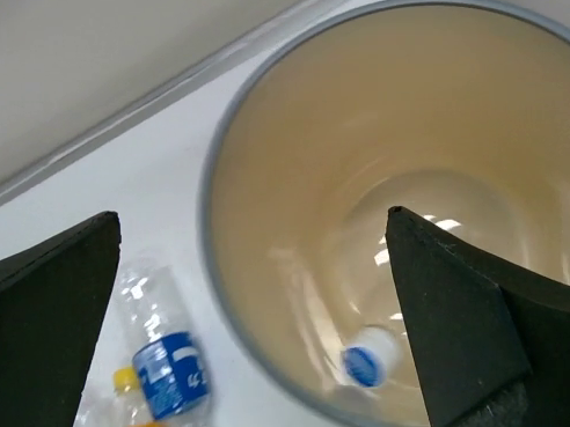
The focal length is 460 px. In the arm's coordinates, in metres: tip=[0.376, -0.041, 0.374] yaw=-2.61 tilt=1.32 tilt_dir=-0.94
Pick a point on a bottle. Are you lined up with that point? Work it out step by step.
Bottle: at (167, 359)
Where the gripper would land, going straight down: (396, 316)
Offset right in the picture ≈ -0.222 m
Offset up in the picture ≈ -0.036 m
Picture right, in the arm's axes = (cos(yaw), sin(yaw)) = (cos(-2.61), sin(-2.61)) = (-0.862, -0.507)
Picture up, in the arm's axes = (-sin(yaw), cos(yaw)) = (0.507, -0.862)
Move = offset right × picture right + offset up × picture up = -0.222 × (-0.862, -0.507) + (-0.036) × (0.507, -0.862) = (0.173, 0.144) m
Target = tip + move = (0.376, -0.041) + (0.173, 0.144) = (0.549, 0.103) m
Distance to move = √(0.173² + 0.144²) = 0.225 m
Lined up (within 0.02 m)? 0.225 ≥ 0.02, so no
